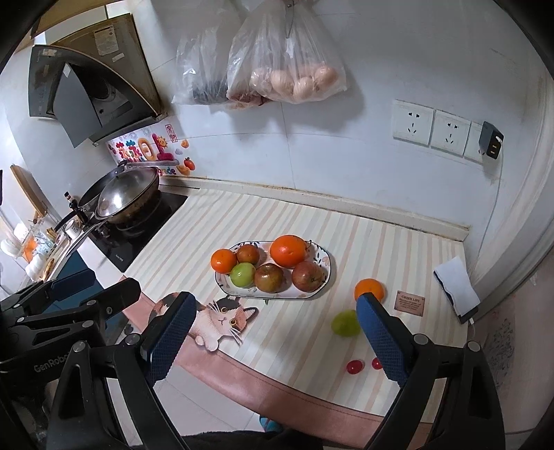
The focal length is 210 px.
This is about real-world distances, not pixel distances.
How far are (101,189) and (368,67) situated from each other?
133.1 centimetres

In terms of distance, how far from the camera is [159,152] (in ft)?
2.65

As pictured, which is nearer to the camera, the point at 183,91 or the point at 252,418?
the point at 183,91

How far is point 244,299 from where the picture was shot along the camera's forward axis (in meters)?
0.48

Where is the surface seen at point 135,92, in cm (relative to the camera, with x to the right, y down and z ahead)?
(-42.5, -43.1, 43.4)

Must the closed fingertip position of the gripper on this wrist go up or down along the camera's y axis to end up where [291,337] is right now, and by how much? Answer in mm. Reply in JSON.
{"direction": "down", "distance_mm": 174}

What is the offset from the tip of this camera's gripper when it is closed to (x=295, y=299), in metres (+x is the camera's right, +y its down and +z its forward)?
(0.043, 0.105, 0.329)

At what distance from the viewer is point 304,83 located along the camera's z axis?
1.040 feet

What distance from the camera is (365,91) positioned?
342 millimetres

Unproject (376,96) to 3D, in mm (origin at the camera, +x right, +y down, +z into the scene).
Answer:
(210, -287, 339)

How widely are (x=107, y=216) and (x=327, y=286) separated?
0.76 meters

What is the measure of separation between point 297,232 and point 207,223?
1.009 feet

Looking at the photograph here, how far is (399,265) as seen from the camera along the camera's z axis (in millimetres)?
464

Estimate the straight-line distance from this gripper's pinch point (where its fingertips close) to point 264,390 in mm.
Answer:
336

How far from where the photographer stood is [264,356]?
0.39 meters

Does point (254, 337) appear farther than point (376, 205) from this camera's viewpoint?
No

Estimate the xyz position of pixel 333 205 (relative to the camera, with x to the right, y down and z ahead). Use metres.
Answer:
(0.171, -0.087, 0.615)

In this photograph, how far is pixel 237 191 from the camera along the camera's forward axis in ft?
2.51

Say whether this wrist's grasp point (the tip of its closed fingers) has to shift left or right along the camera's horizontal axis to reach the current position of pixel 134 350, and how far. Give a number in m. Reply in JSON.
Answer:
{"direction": "left", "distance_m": 0.057}

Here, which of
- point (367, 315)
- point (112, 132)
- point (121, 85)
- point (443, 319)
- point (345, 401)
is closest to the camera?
point (367, 315)

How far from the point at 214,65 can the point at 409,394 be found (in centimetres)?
51.1

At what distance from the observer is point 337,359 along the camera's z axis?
35.6cm

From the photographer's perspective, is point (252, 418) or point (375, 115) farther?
point (252, 418)

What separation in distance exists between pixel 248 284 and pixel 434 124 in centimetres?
54.3

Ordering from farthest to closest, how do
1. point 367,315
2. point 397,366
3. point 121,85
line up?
point 121,85, point 367,315, point 397,366

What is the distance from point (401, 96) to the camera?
0.31 metres

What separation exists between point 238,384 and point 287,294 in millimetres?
225
